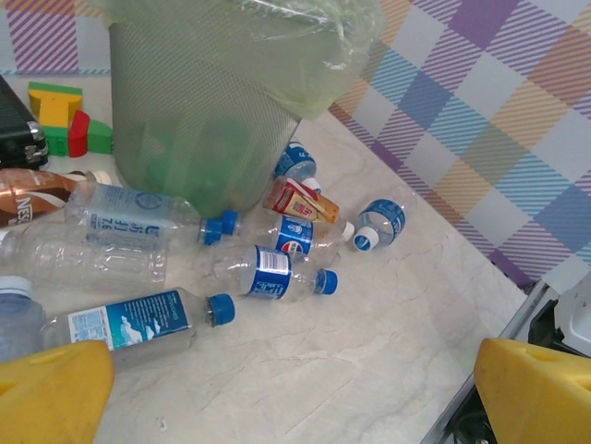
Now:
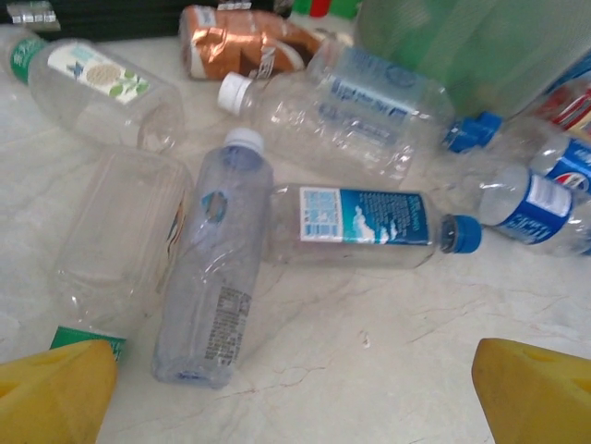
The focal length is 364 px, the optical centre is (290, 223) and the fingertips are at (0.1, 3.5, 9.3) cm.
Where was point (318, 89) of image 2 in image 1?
[76, 226]
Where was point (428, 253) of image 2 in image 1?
[192, 334]
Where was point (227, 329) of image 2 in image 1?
out of view
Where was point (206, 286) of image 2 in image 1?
out of view
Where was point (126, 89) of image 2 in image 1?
out of view
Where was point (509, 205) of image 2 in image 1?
[249, 277]
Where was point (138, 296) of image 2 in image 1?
out of view
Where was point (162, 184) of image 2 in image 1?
out of view
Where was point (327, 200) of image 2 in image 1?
[94, 318]
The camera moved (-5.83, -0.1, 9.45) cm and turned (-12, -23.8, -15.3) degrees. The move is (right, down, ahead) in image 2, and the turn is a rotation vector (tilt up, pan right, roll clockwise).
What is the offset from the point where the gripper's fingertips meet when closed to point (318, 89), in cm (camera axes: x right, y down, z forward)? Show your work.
Same point in image 1: (76, 226)
Lens distortion: small
Corrected for the turn = (76, 226) rotated by (12, 23.8, 15.3) degrees = (258, 121)
Parallax in x = 258 - 318 = -60 px
Pixels from centre = 258 - 290 = -32 px
Depth = (focal length * move right - pixels from centre * move ahead) / parallax = (364 * (-5.83) - (-32) * 9.45) / (-60) = (-2122.12 - (-302.4)) / (-60) = -1819.72 / (-60) = 30.3 cm
Right of the camera = (x - centre x) * depth / focal length = (318 - 290) * 30.3 / 364 = 2.3 cm
Down from the camera = (y - centre y) * depth / focal length = (89 - 223) * 30.3 / 364 = -11.2 cm
From the fingertips = (right, down, depth) - fingertips = (2.3, -11.2, 30.3) - (0.1, 3.5, 9.3) = (2.2, -14.7, 21.0) cm
Between the fingers? no
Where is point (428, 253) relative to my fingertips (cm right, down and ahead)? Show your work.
Same point in image 1: (192, 334)
Lens distortion: small
Corrected for the turn = (192, 334) rotated by (12, 23.8, 15.3) degrees = (331, 244)
Parallax in x = 331 - 428 = -97 px
Pixels from centre = 331 - 290 = 41 px
Depth = (focal length * move right - pixels from centre * move ahead) / parallax = (364 * (-5.83) - 41 * 9.45) / (-97) = (-2122.12 - 387.45) / (-97) = -2509.57 / (-97) = 25.9 cm
Right of the camera = (x - centre x) * depth / focal length = (428 - 290) * 25.9 / 364 = 9.8 cm
Down from the camera = (y - centre y) * depth / focal length = (253 - 223) * 25.9 / 364 = 2.1 cm
From the fingertips = (right, down, depth) - fingertips = (9.8, 2.1, 25.9) - (0.1, 3.5, 9.3) = (9.7, -1.4, 16.6) cm
Between the fingers? no
